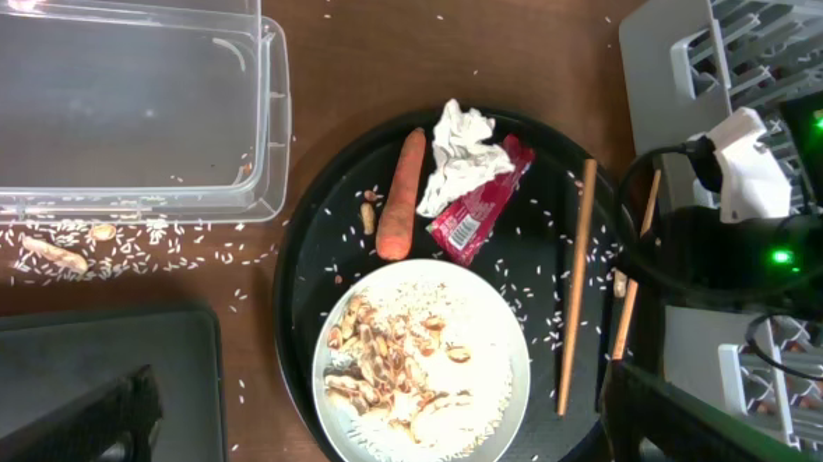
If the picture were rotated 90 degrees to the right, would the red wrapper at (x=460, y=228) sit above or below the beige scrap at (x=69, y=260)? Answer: below
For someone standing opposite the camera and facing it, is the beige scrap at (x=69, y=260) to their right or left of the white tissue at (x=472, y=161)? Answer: right
